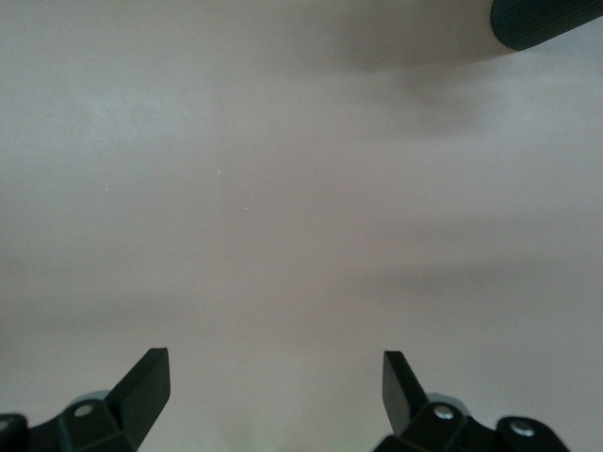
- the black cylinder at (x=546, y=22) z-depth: 40.9 centimeters
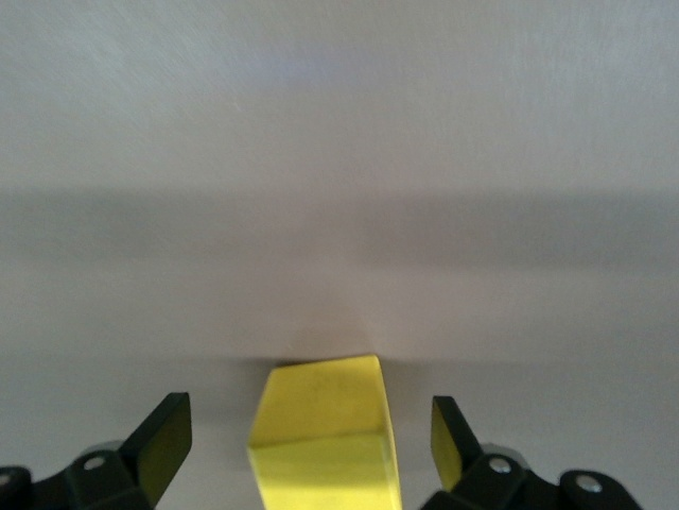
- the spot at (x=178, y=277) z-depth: 17.4 centimeters
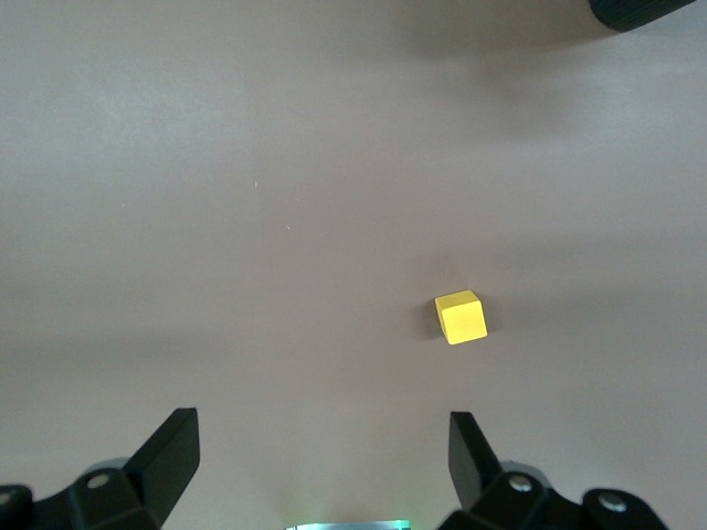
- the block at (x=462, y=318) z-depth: 52.6 centimeters
